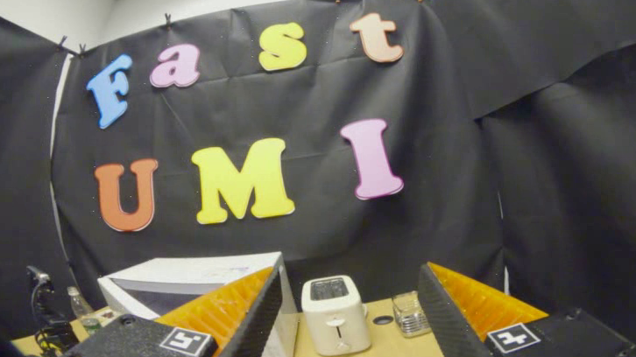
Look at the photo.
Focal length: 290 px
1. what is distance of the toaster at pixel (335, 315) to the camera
Seen from the camera, the toaster at pixel (335, 315) lies at a depth of 20.4 inches.
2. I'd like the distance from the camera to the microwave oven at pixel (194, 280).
From the viewpoint of this photo, the microwave oven at pixel (194, 280) is 20.7 inches away.
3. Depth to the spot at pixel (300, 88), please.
Along the camera's viewing axis, the spot at pixel (300, 88) is 40.9 inches out.
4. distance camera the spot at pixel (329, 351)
Relative to the camera, the spot at pixel (329, 351) sits at a depth of 20.3 inches.
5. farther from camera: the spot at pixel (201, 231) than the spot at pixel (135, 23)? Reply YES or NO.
NO
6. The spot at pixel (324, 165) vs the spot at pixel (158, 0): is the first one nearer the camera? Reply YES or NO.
YES
